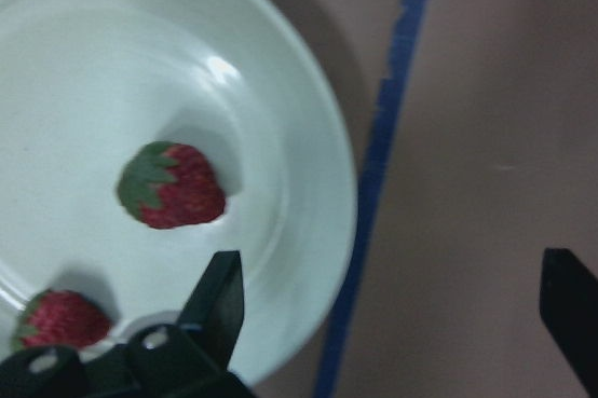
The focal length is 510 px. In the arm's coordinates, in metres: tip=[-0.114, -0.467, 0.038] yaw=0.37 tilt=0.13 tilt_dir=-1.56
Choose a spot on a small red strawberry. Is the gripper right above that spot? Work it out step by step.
Small red strawberry: pixel (168, 189)
Going straight down, the gripper lands at: (390, 203)
Error right in the picture ≈ -0.080 m
Error up in the picture ≈ 0.014 m
Picture right, in the arm's axes = (cos(yaw), sin(yaw)) = (cos(0.37), sin(0.37)) = (0.932, 0.362)
Picture up, in the arm's axes = (-sin(yaw), cos(yaw)) = (-0.362, 0.932)
Move = error right × picture right + error up × picture up = -0.080 × (0.932, 0.362) + 0.014 × (-0.362, 0.932) = (-0.080, -0.016) m
Target = tip + move = (-0.114, -0.467) + (-0.080, -0.016) = (-0.194, -0.483) m
Distance to move = √((-0.080)² + (-0.016)²) = 0.082 m
Lined up (within 0.02 m)? 0.082 ≥ 0.02, so no
